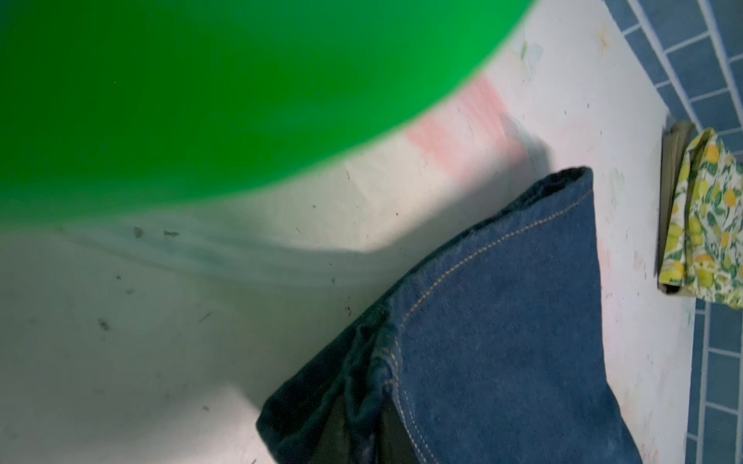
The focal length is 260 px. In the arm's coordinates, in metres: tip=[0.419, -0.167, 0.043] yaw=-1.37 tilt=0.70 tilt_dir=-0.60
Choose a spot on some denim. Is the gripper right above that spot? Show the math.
Denim: at (470, 356)
Spot straight below the gripper: (334, 358)
Error right in the picture: about 0.071 m
Error up in the picture: about -0.008 m
Picture right, in the arm's axes = (cos(yaw), sin(yaw)) = (cos(-1.37), sin(-1.37)) = (0.199, -0.980)
Picture up, in the arm's axes = (-sin(yaw), cos(yaw)) = (0.980, 0.199)
Move = error right * picture right + error up * picture up = 0.071 * (0.199, -0.980) + (-0.008) * (0.980, 0.199) = (0.006, -0.071) m
New position = tip + move = (0.419, -0.167) + (0.006, -0.071) = (0.425, -0.238) m
Distance to move = sqrt(0.006^2 + (-0.071)^2) = 0.071 m
Lined up (within 0.02 m)? 0.071 >= 0.02, so no
